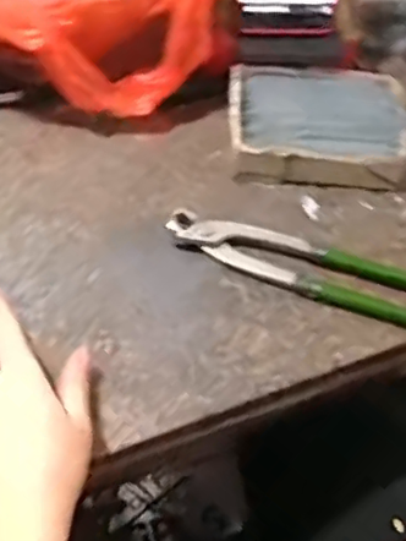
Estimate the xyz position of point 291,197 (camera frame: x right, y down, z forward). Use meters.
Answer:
(0.066, -0.055, 0.551)

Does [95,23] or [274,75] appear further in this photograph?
[274,75]

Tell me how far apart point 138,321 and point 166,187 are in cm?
11.2

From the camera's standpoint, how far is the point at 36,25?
48.2 centimetres

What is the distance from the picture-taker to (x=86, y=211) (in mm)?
526

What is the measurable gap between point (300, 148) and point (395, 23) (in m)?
0.17

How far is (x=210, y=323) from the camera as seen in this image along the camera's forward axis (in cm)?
49.0

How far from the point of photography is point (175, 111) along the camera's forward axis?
22.85 inches

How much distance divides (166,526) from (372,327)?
31.11 inches

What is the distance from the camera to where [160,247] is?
51.5 centimetres

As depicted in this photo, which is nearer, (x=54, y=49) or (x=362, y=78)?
(x=54, y=49)

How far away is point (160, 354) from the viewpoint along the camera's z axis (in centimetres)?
47.7

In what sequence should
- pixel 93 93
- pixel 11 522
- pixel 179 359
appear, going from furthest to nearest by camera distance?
1. pixel 93 93
2. pixel 179 359
3. pixel 11 522

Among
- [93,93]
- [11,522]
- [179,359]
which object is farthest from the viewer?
[93,93]

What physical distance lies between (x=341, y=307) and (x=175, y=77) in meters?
0.20

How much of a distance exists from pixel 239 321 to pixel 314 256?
0.234 feet

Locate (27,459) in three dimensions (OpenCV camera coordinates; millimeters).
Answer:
(-90, 97, 375)

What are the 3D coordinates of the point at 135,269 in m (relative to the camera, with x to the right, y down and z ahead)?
(-0.047, -0.001, 0.503)

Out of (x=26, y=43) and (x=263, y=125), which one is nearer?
(x=26, y=43)

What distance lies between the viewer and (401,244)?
0.54 metres

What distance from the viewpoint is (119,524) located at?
1161mm

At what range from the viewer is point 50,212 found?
52.0 cm

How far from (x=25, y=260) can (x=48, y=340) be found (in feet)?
0.21
